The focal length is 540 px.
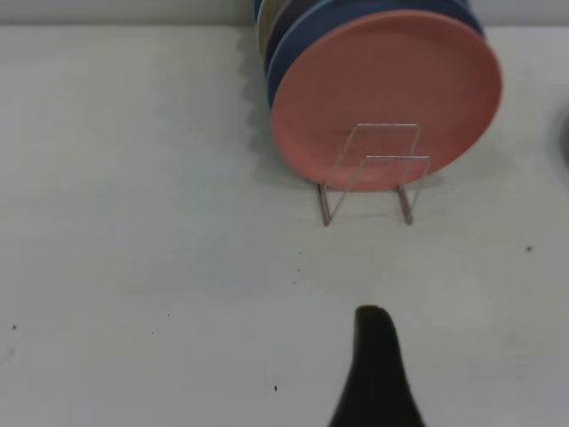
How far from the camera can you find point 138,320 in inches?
16.45

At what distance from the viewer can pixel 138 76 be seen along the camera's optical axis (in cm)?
55.4

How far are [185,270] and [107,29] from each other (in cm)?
30.1

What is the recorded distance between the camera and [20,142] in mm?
493

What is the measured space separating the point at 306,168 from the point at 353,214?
6.2 centimetres

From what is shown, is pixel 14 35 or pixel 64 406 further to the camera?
pixel 14 35

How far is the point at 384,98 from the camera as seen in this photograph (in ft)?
1.446

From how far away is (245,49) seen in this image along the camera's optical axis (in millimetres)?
591

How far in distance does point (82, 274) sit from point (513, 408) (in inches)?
13.77

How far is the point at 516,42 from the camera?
65.2cm

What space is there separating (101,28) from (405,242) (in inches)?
15.36

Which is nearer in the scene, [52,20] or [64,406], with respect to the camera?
[64,406]

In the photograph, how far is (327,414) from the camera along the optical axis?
1.310 ft

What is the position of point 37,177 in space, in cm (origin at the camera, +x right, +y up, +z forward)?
(-21.8, 3.7, 47.5)

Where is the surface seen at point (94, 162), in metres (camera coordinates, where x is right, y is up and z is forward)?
(-0.175, 0.051, 0.490)

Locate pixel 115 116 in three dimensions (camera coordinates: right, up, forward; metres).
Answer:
(-0.167, 0.099, 0.522)

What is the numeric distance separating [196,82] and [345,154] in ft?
0.609

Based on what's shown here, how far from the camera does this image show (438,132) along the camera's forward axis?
472 mm

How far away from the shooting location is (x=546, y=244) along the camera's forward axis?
506mm

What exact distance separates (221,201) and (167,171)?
0.058 m
